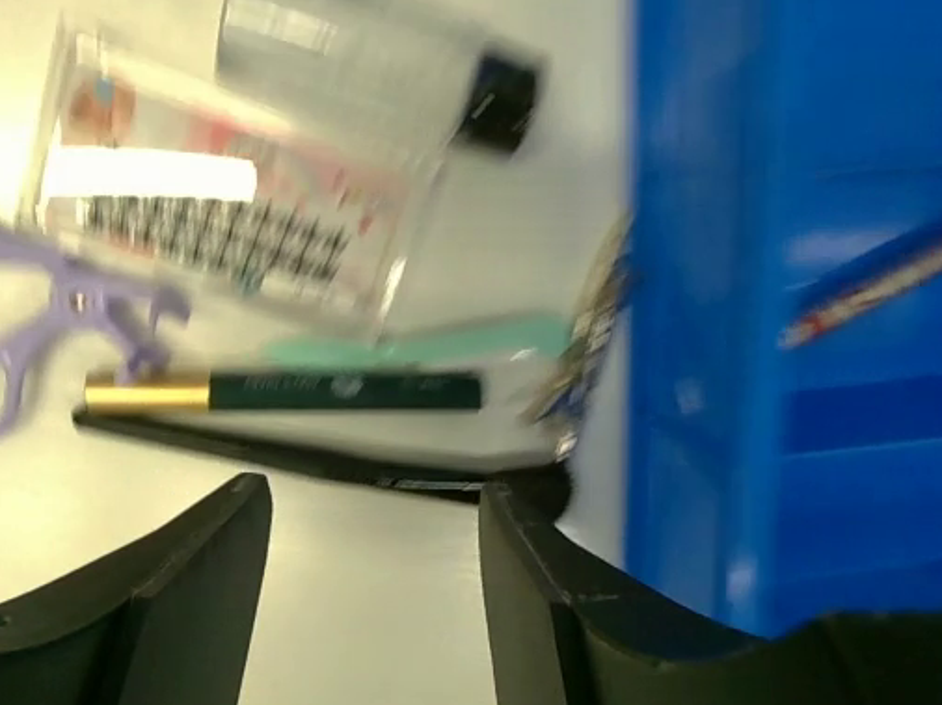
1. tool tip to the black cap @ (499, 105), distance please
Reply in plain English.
The Euclidean distance from the gripper fingertips to the black cap @ (499, 105) is 124 millimeters.
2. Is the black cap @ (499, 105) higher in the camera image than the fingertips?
Yes.
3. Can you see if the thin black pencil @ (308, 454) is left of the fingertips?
Yes.
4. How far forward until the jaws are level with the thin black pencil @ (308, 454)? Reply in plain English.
The remaining forward travel before the fingers are even with the thin black pencil @ (308, 454) is 70 millimeters.
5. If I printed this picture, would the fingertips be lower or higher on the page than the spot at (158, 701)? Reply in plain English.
The fingertips are higher in the picture.
